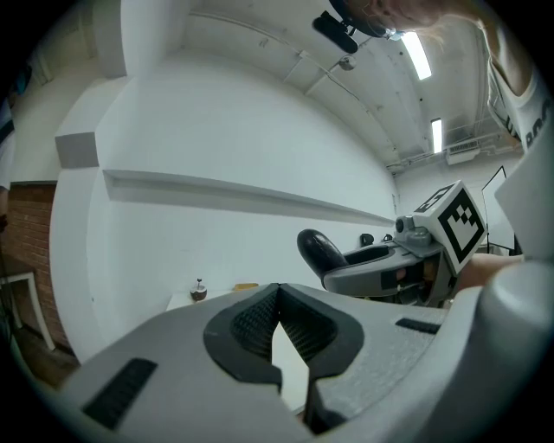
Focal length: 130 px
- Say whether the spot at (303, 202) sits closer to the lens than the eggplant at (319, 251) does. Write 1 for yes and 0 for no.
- 0
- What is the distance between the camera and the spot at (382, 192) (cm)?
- About 232 centimetres.
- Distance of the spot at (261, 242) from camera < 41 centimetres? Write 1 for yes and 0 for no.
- 0
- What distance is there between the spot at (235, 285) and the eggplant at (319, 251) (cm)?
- About 88 centimetres.
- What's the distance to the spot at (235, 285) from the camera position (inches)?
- About 33 inches.
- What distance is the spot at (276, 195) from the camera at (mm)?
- About 1067 millimetres.
